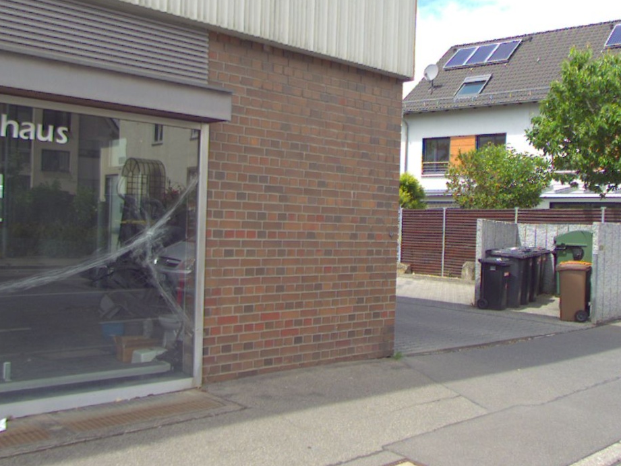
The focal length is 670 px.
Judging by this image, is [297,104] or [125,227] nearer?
[297,104]

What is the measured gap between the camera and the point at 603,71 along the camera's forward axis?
1607 cm

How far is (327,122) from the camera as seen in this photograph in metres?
6.74

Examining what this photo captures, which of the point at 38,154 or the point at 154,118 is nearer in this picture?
the point at 154,118

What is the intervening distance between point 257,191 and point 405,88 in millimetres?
2382

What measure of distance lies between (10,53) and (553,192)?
23.4m

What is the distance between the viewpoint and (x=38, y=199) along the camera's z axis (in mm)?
15042

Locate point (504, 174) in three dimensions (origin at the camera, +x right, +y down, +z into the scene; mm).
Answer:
(6430, -1882, 22913)

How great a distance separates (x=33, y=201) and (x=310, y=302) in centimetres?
1082

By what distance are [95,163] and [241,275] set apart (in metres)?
7.79

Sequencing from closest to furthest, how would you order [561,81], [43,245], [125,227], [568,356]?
[568,356]
[125,227]
[43,245]
[561,81]

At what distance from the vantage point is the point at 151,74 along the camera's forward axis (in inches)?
196

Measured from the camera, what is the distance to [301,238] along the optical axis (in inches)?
258

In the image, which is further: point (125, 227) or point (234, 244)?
point (125, 227)

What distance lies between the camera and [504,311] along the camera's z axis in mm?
11817

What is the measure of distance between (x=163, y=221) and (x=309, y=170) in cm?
173

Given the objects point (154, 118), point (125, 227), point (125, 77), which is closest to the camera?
point (125, 77)

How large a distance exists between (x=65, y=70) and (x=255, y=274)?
2.48 meters

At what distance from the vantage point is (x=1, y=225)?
14.7m

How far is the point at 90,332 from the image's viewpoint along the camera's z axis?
305 inches

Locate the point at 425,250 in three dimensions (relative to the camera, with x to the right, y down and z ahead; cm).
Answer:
(321, 47, 1927)

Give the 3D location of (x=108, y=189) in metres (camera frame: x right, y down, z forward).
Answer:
(-3.94, -0.80, 12.74)

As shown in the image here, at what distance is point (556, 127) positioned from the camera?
1727cm
